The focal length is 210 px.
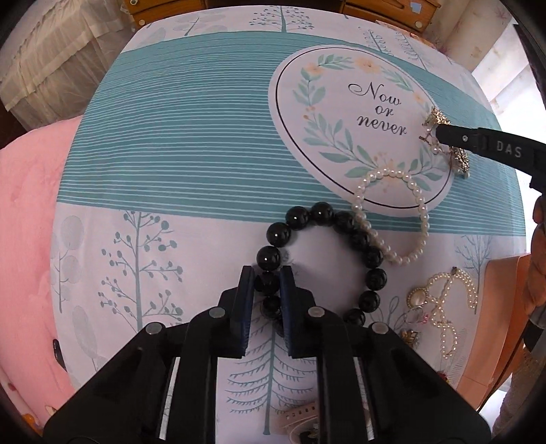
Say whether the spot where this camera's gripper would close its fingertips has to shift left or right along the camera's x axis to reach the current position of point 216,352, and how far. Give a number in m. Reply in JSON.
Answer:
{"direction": "left", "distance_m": 0.018}

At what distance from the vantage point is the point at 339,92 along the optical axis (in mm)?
159

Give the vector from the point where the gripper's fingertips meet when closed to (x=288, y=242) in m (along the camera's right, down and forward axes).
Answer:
(0.014, -0.017, 0.002)

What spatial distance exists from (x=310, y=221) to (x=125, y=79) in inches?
10.31

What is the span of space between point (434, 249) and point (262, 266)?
0.463ft

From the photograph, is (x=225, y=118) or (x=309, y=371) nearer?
(x=309, y=371)

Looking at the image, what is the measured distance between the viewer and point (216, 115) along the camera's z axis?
6.02 inches

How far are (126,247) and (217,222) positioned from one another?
0.077 metres

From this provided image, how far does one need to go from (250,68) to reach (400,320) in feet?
0.830

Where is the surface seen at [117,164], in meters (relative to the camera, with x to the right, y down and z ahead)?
(-0.131, -0.043, 0.145)

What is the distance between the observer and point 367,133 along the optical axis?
0.150 m

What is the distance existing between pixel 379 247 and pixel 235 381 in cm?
13.9

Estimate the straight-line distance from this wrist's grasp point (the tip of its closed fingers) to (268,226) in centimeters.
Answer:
2.7

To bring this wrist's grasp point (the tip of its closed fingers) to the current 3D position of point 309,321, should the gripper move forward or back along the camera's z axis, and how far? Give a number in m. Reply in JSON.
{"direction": "back", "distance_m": 0.062}

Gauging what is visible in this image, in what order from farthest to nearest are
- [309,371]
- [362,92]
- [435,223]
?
[362,92] → [435,223] → [309,371]

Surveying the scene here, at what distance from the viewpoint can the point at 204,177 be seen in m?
0.142

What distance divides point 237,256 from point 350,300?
82mm

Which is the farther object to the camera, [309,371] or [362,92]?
[362,92]

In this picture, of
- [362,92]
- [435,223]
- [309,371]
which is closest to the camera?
[309,371]

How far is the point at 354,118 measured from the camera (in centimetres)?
15.3

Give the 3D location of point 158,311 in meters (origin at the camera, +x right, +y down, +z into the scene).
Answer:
(-0.077, 0.069, 0.123)

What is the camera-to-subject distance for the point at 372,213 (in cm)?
13.7

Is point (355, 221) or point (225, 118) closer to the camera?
point (355, 221)

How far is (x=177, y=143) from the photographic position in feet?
0.486

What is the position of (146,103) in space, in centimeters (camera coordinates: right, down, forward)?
(-11.7, -10.7, 15.8)

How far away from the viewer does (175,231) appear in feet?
0.441

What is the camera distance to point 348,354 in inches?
1.99
